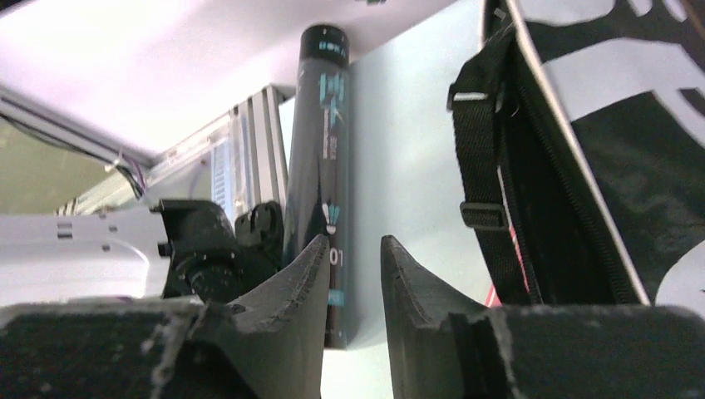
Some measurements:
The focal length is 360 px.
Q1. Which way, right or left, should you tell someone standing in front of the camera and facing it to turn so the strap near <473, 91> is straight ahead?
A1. left

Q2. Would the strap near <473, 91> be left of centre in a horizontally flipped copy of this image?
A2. yes

